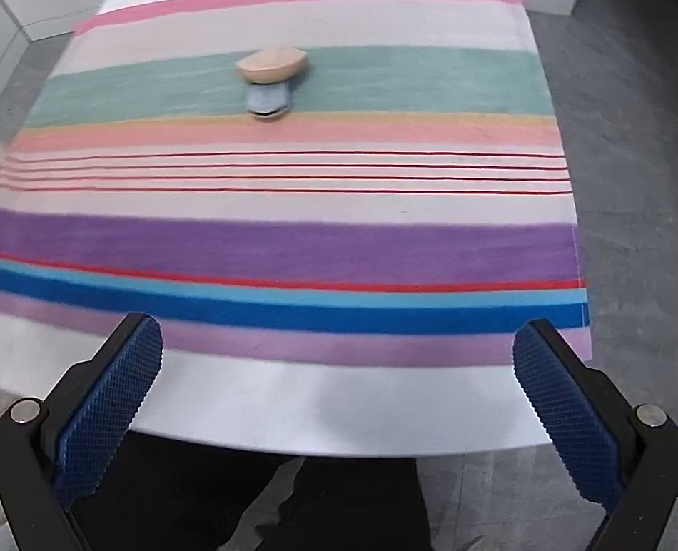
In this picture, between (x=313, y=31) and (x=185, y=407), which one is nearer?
(x=185, y=407)

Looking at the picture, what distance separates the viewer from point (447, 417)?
11.64 inches

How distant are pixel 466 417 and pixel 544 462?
534 millimetres

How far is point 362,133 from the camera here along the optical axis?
1.190 ft

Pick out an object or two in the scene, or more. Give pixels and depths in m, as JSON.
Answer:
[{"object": "striped cloth", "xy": [283, 244], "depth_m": 0.341}, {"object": "table", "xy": [305, 408], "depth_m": 0.307}]

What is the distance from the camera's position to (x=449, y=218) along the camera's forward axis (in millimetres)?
335

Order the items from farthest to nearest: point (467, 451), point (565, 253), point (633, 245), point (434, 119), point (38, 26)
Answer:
1. point (38, 26)
2. point (633, 245)
3. point (434, 119)
4. point (565, 253)
5. point (467, 451)

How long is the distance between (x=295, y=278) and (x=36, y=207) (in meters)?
0.289

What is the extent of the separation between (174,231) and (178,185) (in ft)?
0.143

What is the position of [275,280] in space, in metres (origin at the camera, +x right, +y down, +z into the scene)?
(-0.048, 0.005, 0.334)

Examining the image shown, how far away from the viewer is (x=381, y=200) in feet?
1.129

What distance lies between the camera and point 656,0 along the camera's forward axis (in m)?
0.930

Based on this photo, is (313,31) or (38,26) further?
(38,26)

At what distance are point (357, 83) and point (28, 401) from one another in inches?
14.90

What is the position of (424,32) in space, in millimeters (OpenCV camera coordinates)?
(89, -244, 392)

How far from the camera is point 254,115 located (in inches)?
14.56

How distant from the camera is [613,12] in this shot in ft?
3.030

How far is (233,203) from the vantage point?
355 millimetres
